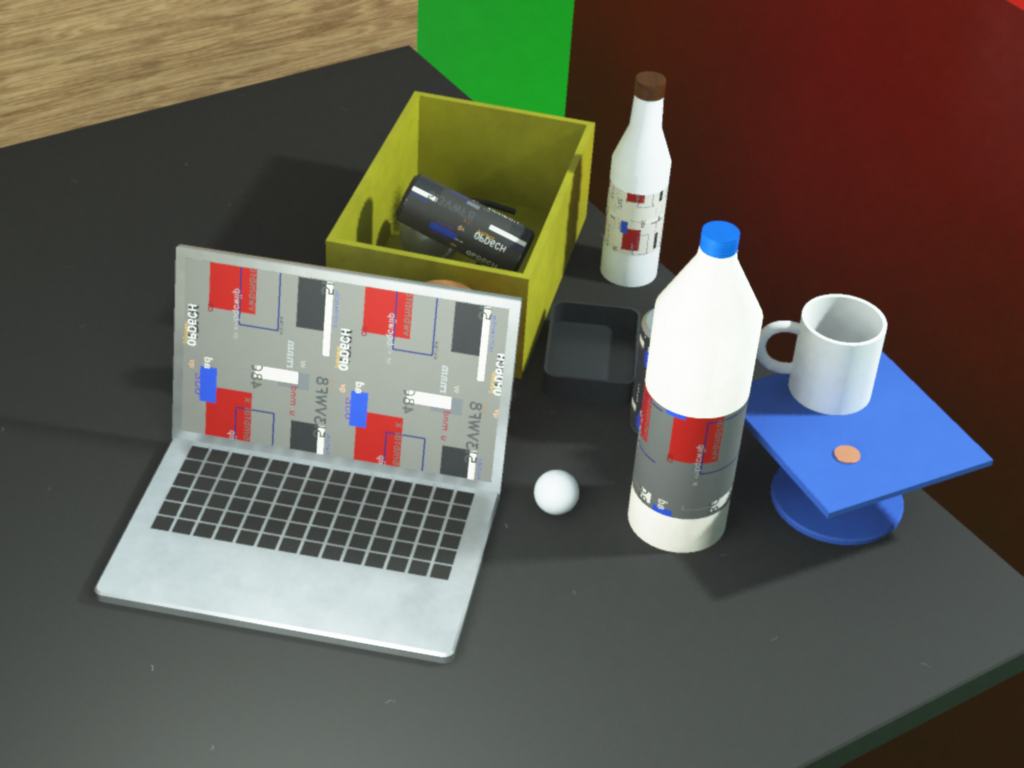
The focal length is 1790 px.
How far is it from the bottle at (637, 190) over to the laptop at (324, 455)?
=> Roughly 0.44 meters in a straight line.
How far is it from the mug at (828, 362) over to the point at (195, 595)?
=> Roughly 0.58 meters in a straight line.
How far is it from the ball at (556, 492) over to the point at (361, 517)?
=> Roughly 0.17 meters in a straight line.
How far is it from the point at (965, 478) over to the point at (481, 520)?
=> Roughly 0.70 meters in a straight line.
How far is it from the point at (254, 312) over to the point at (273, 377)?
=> Roughly 0.06 meters in a straight line.
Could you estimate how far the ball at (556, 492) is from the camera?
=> The depth is 1.58 meters.
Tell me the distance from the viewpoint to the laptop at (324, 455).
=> Around 1.62 meters.
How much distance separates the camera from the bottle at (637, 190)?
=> Maybe 1.81 meters.
